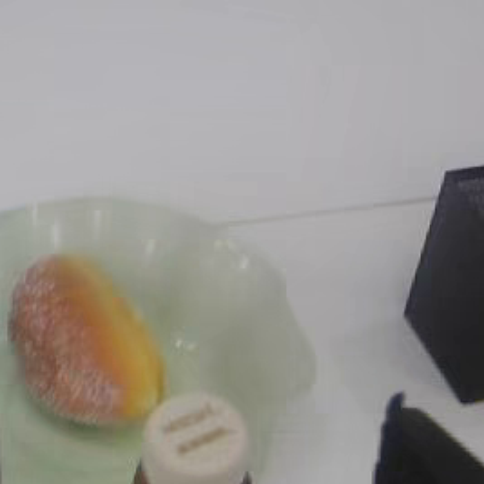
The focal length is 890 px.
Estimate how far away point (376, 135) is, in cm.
67.1
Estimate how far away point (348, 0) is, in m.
0.830
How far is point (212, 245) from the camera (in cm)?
49.5
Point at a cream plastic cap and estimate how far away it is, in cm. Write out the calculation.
Position in the image: (196, 441)
Edge pixels: (142, 450), (249, 450)
Size in pixels = 249 − 142 = 107 px
Actual size ≈ 3.1 cm
Distance from the camera = focal length × actual size ÷ size in pixels = 890 × 3.1 ÷ 107 = 25.8 cm
